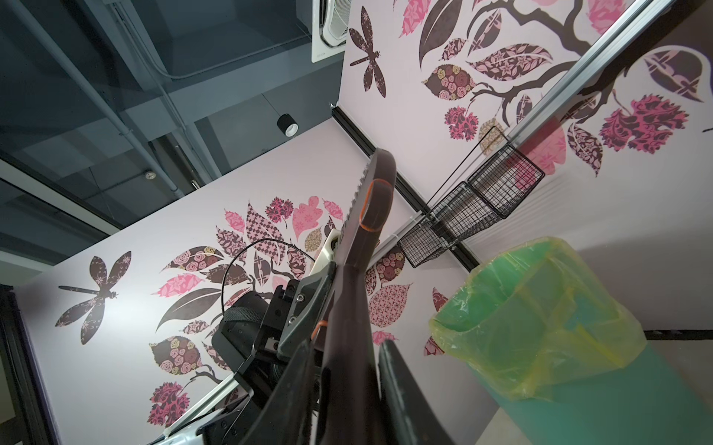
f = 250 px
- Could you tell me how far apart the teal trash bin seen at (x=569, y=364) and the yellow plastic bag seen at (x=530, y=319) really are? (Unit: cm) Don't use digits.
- five centimetres
